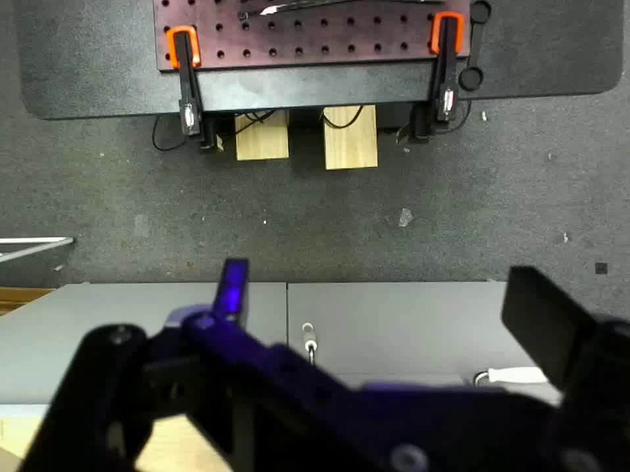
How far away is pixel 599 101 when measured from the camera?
1.215 meters

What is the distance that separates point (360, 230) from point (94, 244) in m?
0.668

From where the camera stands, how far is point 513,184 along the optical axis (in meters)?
1.216

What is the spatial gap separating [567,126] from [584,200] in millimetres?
184

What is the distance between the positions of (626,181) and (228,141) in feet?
3.183

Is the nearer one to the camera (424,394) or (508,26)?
(424,394)

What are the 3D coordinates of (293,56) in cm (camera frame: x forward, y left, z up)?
(72.7, 3.3, 27.1)

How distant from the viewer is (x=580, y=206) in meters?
1.227

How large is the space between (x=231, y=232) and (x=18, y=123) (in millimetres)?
594

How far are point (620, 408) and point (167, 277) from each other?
1182 millimetres

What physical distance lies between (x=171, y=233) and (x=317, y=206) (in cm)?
37.2

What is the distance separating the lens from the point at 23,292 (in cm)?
108.5

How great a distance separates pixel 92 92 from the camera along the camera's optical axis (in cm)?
71.9

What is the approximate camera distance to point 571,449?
7.6 centimetres

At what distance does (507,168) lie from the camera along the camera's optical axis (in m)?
1.214

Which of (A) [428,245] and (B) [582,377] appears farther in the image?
(A) [428,245]

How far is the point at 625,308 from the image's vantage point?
1.246m

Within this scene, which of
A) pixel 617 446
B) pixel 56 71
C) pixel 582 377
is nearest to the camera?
pixel 617 446

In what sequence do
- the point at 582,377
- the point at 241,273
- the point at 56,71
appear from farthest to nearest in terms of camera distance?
the point at 56,71, the point at 241,273, the point at 582,377

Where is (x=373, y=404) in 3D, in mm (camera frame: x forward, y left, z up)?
(88, -10, -31)

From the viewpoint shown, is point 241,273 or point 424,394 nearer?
point 424,394

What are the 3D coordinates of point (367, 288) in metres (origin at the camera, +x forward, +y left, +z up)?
(1.116, -0.119, -0.120)

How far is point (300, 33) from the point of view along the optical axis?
28.66 inches
